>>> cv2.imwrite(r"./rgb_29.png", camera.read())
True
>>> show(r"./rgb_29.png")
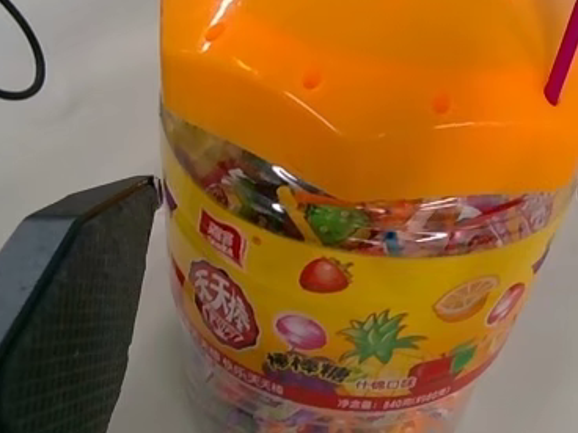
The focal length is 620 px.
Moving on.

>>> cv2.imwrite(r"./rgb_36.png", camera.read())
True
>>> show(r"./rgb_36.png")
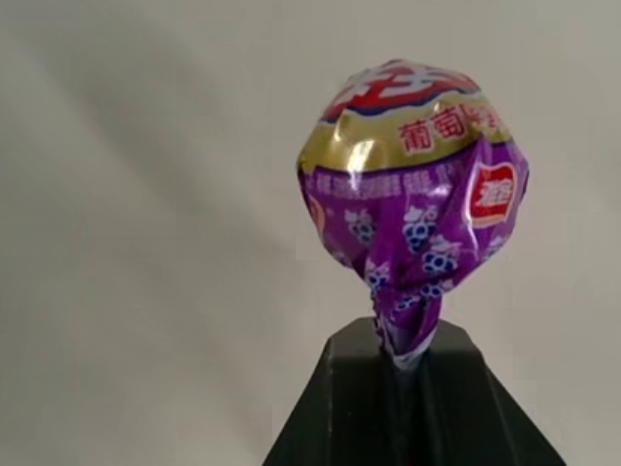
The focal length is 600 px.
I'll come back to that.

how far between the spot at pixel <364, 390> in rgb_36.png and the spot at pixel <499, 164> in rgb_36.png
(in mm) 33 millimetres.
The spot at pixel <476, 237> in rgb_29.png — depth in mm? 138 millimetres.
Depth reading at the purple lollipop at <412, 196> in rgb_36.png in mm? 70 millimetres.
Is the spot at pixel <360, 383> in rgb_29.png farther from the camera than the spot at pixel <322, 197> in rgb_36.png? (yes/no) Yes.
